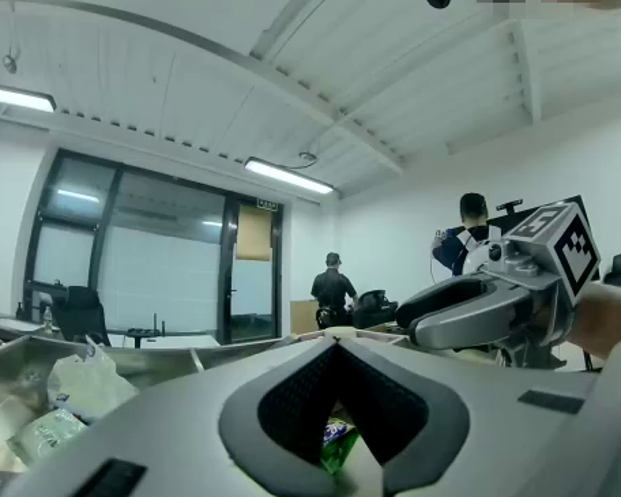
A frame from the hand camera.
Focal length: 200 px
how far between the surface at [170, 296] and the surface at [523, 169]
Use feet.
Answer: 15ft
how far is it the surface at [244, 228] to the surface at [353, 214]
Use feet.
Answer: 6ft
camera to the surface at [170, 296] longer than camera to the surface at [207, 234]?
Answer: No
